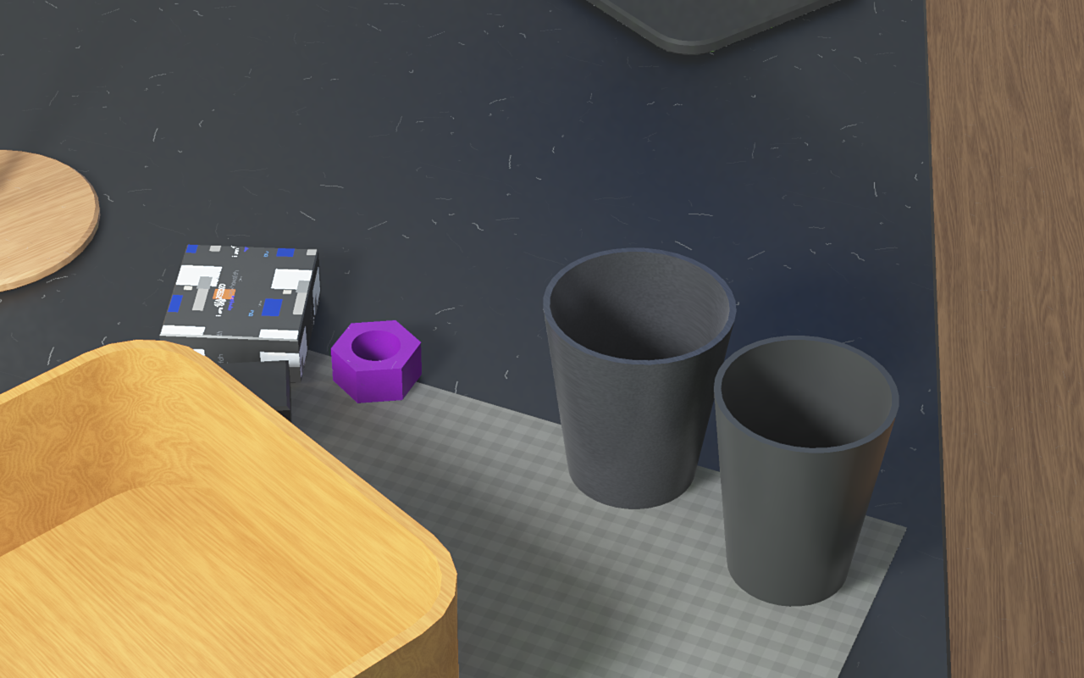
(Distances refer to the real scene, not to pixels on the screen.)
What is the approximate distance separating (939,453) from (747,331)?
127 millimetres

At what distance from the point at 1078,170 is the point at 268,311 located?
5.420 feet

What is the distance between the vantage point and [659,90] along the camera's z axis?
1.32m

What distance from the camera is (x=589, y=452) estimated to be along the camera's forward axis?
1.01m

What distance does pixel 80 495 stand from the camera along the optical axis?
3.307ft

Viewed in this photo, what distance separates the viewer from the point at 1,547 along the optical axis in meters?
0.99

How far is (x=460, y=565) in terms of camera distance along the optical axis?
3.261ft

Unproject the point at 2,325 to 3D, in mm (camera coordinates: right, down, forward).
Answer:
(-277, -7, 1130)

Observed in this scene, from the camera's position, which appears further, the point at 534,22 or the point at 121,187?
the point at 534,22

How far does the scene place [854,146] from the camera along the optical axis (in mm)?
1272

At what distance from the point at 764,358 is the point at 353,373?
0.715ft

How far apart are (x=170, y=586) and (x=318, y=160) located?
35.0 centimetres

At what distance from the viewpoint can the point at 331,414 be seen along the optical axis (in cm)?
107.7

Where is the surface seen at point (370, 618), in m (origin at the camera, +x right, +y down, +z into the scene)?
(-0.074, 0.120, 0.948)

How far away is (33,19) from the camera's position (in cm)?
137.5

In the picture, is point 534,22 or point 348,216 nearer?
point 348,216

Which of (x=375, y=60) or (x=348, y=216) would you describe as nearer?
(x=348, y=216)
